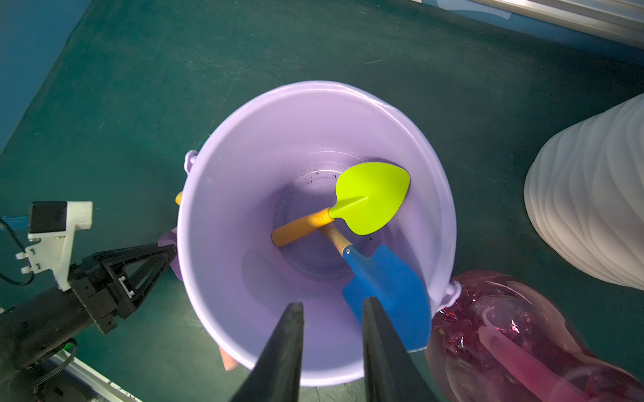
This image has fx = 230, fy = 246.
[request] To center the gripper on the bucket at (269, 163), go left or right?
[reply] The lateral correction needed for the bucket at (269, 163) is to the left.
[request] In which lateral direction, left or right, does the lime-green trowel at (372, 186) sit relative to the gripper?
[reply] Aligning the TCP with the lime-green trowel at (372, 186) requires a shift to the right.
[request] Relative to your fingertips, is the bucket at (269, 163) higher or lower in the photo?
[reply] In the photo, the bucket at (269, 163) appears higher than the fingertips.
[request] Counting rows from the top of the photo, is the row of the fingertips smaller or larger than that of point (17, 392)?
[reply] The row number is smaller for the fingertips.
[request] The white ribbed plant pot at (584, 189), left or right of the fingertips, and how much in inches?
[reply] The TCP must translate sideways to align with the white ribbed plant pot at (584, 189), by 10.5 inches right.
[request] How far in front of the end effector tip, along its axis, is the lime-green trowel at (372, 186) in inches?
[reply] In the pointing direction, the distance still to close between the jaws and the lime-green trowel at (372, 186) is 6.0 inches.
